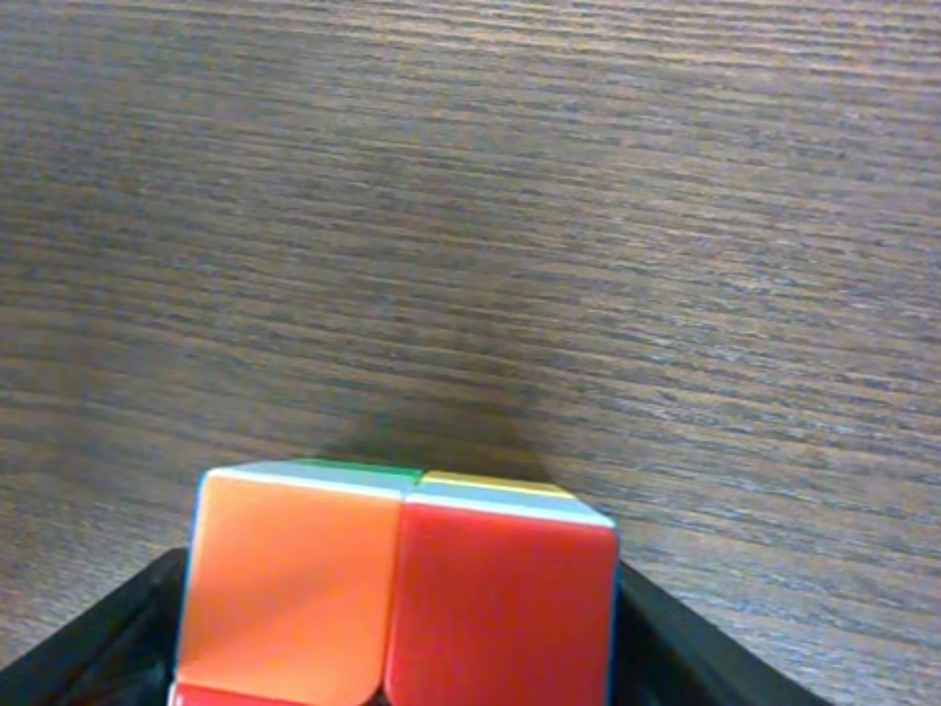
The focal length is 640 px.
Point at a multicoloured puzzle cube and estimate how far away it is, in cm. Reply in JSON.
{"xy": [406, 581], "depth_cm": 7.2}
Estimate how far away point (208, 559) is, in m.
0.074
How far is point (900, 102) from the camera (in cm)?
12.3
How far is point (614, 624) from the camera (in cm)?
7.8
